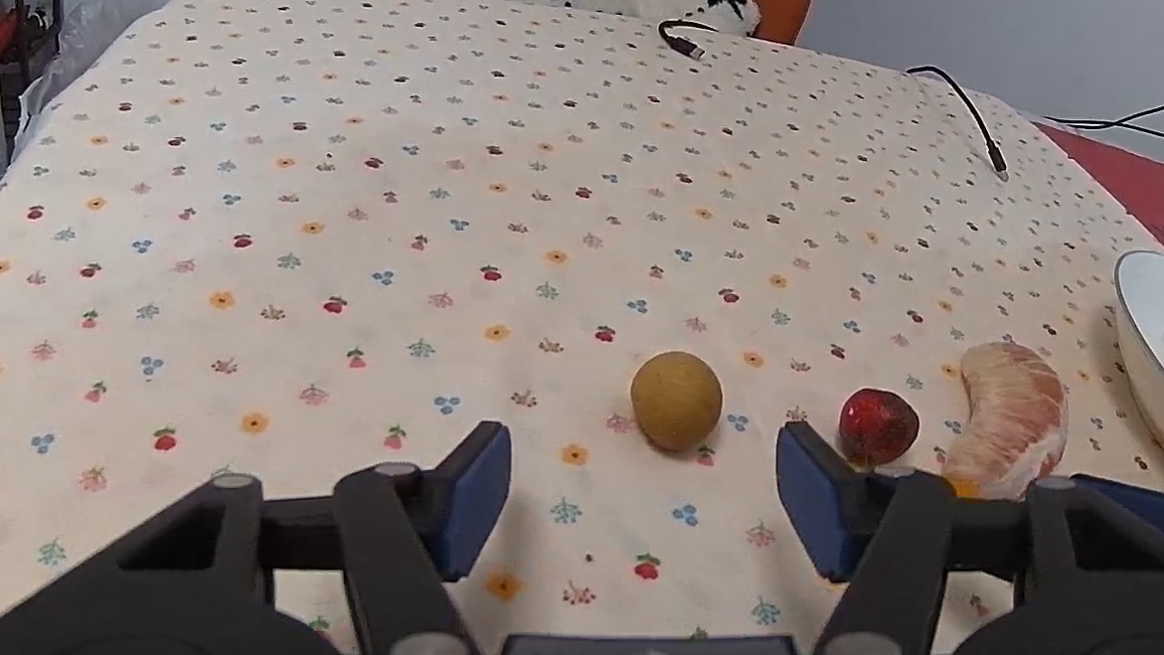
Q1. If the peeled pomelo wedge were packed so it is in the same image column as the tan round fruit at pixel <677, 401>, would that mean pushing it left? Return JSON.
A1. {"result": "yes"}

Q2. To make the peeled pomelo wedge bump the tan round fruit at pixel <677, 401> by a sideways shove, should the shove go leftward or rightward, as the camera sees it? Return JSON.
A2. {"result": "leftward"}

